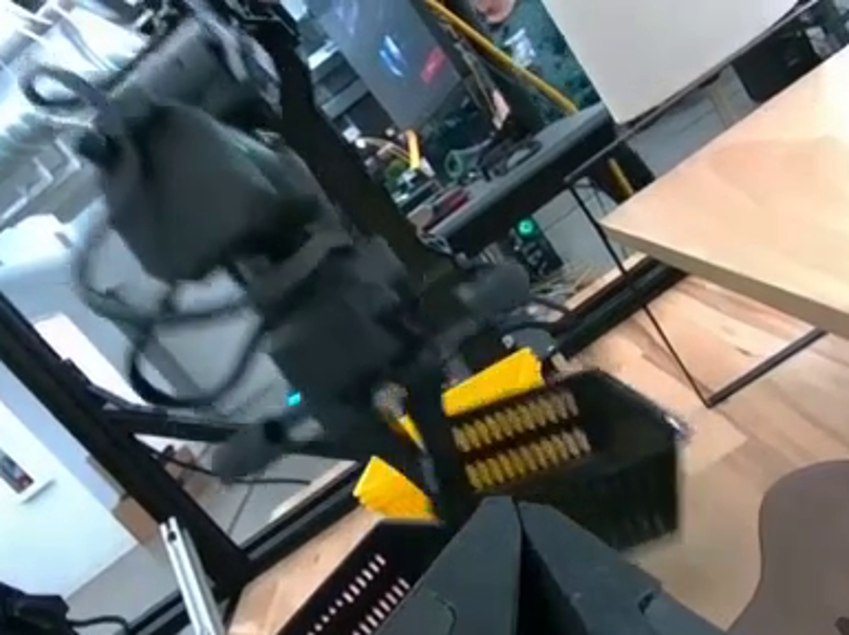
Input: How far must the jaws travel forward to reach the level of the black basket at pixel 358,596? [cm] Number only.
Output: 31.3
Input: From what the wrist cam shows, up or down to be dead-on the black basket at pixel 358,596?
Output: down
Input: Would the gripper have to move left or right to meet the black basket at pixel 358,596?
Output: left
